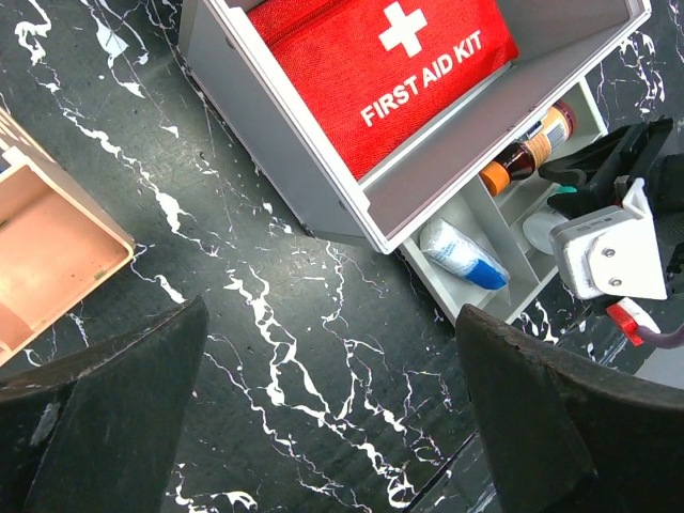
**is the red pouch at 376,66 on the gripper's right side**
Yes.

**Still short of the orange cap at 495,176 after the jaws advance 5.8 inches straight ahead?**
Yes.

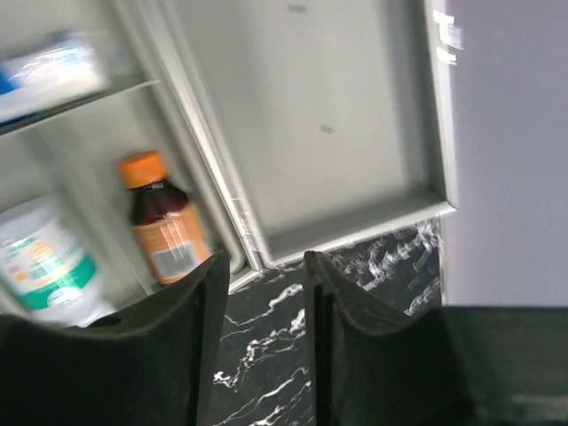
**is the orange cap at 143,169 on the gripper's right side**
No.

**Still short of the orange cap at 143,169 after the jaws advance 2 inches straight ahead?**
Yes.

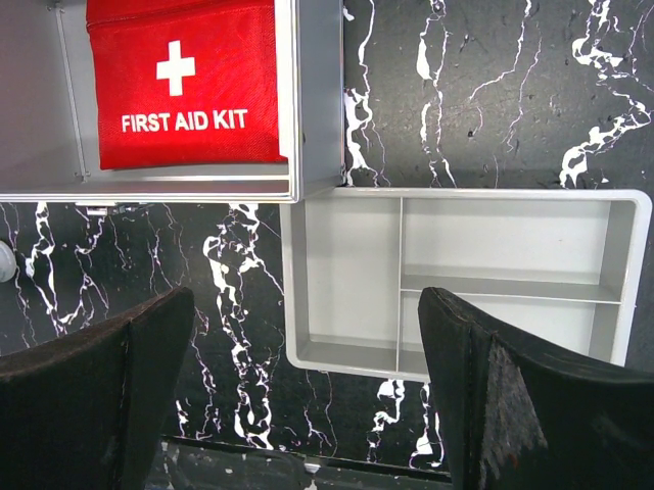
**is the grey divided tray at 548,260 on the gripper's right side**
Yes.

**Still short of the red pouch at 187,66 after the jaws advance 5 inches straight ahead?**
Yes.

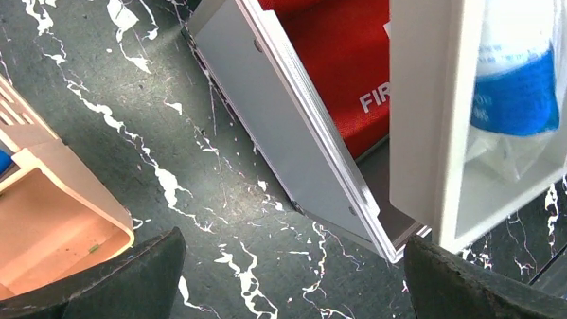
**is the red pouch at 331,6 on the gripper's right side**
Yes.

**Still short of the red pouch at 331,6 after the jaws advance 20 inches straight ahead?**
No.

